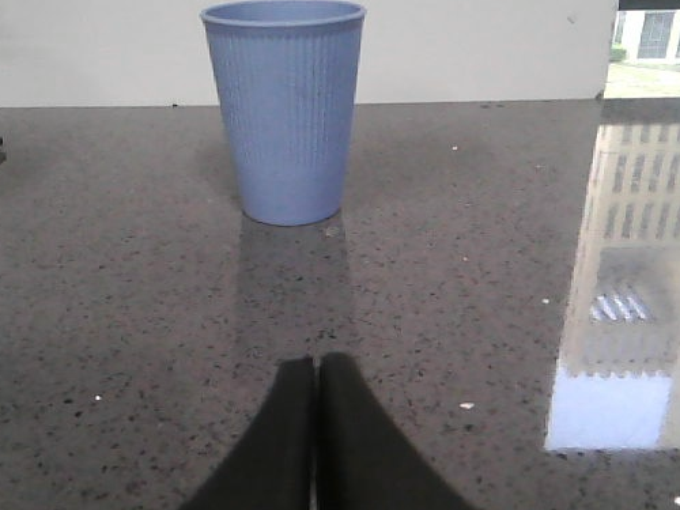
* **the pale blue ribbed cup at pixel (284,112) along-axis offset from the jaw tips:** 211mm
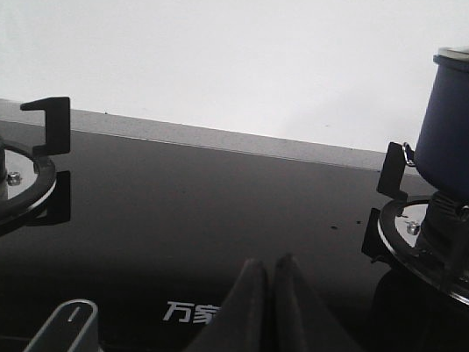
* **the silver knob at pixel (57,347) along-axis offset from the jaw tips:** 27mm
